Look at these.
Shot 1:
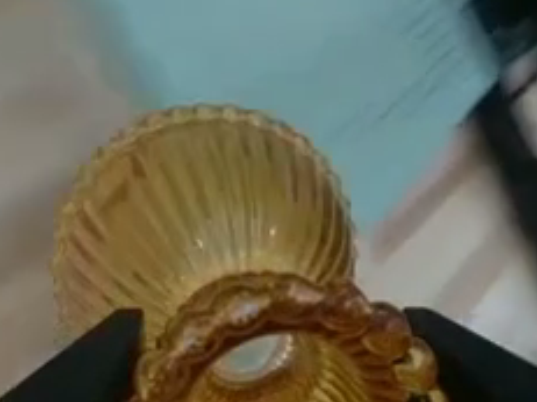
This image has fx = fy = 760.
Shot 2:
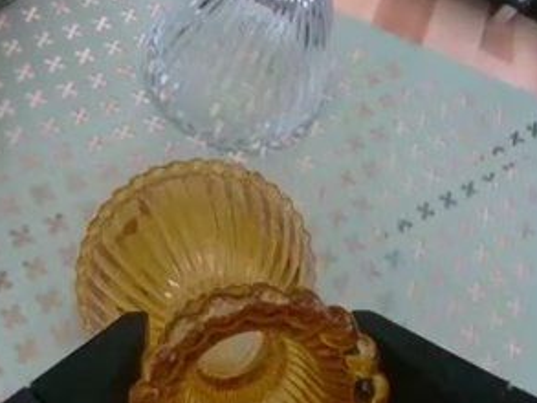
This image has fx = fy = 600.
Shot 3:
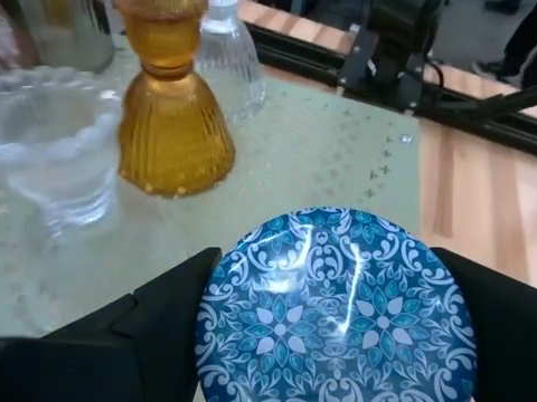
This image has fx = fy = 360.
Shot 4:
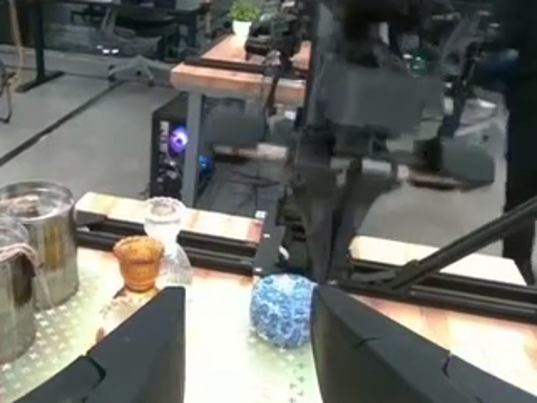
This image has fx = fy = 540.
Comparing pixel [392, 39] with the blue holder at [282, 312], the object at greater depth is the blue holder at [282, 312].
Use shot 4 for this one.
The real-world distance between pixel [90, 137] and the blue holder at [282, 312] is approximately 356.8 centimeters.
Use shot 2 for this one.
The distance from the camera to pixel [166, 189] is 14.1 centimeters.
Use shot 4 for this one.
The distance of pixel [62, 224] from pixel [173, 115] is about 250.6 centimeters.
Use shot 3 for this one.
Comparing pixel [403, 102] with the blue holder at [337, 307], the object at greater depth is pixel [403, 102].
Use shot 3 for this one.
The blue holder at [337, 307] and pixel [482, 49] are 311.9 centimeters apart.
